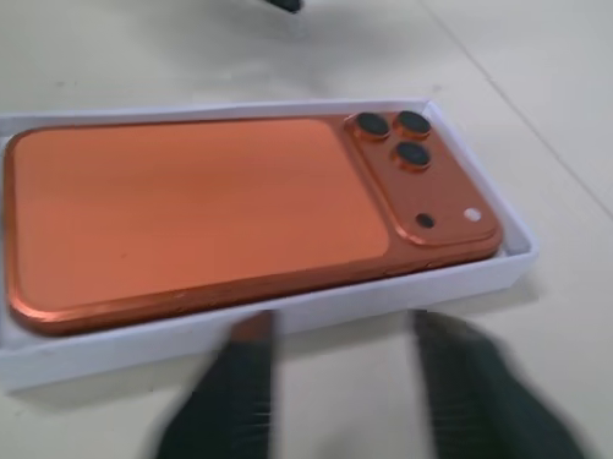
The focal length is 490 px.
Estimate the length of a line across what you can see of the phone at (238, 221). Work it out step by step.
Actual size ≈ 16.2 cm
Opposite edges: (6, 233), (491, 210)
Size in the image = sqrt((491 - 6)^2 + (233 - 210)^2) = 486 px
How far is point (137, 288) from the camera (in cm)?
11.9
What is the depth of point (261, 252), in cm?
13.5
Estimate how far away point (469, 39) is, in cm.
30.9
